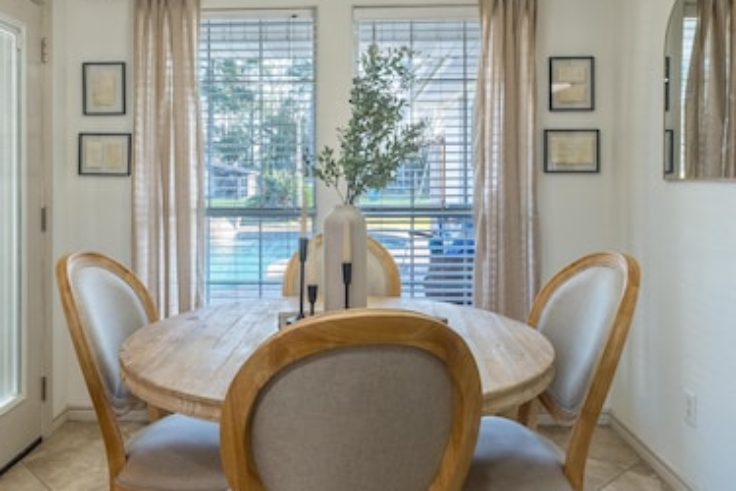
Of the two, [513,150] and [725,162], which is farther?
[513,150]

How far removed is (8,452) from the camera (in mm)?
2654

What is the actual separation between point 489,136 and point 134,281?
1.81 metres

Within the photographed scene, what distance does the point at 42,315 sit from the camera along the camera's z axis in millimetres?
2892

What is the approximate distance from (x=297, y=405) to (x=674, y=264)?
2.07m

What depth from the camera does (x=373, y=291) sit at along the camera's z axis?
248cm

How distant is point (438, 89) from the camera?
3.08 meters

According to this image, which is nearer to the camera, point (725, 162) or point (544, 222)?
point (725, 162)

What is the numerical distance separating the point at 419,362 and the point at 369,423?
0.45ft

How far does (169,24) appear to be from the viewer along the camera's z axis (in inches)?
115

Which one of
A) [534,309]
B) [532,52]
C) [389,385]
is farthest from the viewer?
[532,52]

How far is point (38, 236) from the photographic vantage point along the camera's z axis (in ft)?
9.23

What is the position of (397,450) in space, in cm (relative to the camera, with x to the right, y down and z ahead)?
(5, 36, 112)

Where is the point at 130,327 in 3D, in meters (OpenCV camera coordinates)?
(-0.77, 0.26, 1.95)

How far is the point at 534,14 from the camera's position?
2958 mm

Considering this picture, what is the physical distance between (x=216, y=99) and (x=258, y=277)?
953mm

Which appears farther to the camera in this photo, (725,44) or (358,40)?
(358,40)

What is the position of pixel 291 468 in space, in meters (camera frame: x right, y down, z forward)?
(-0.14, 0.39, 1.11)

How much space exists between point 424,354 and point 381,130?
821 millimetres

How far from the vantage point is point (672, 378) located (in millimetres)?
2626

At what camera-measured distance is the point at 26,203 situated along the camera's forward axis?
2705 mm

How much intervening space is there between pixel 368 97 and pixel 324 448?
950 millimetres

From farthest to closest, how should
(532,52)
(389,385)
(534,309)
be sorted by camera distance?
(532,52)
(534,309)
(389,385)
